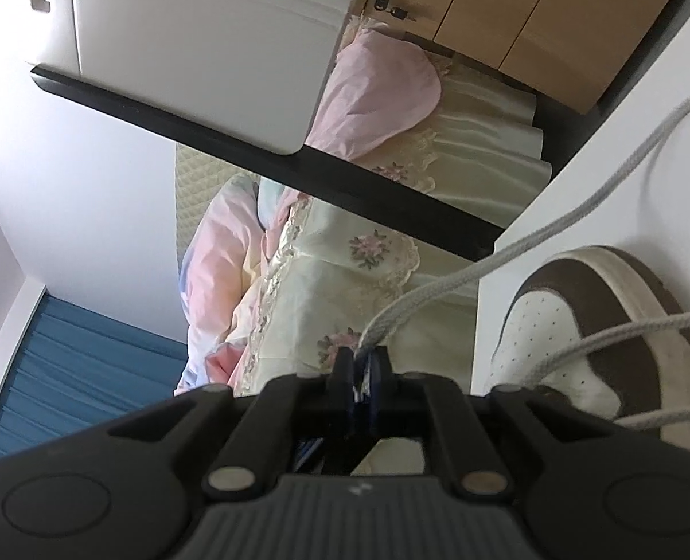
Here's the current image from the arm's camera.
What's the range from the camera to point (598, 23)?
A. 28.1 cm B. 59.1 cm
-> B.
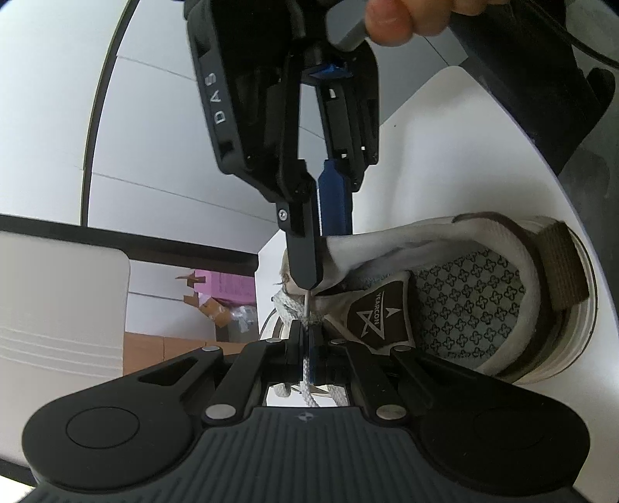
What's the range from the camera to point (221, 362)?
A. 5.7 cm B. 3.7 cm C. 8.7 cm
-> C.
